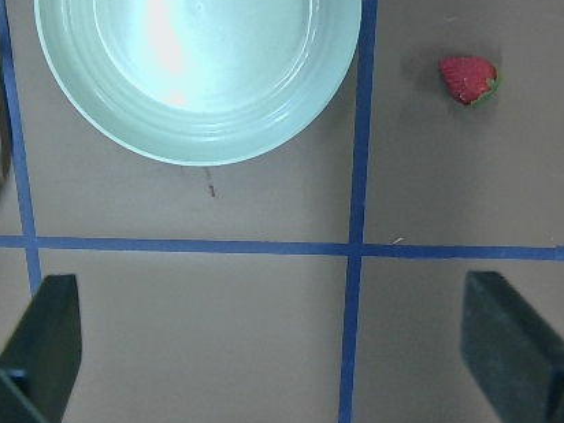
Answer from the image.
(1) What's the approach-axis offset to the red strawberry near (470, 77) from the fingertips?
Solution: Roughly 239 millimetres.
(2) In this wrist-cam shot, is the red strawberry near (470, 77) on the left or the right side of the fingers?
Solution: Right.
(3) Q: Based on the wrist camera image, which vertical direction must the end effector shift to point directly at the red strawberry near (470, 77)?
Solution: Up.
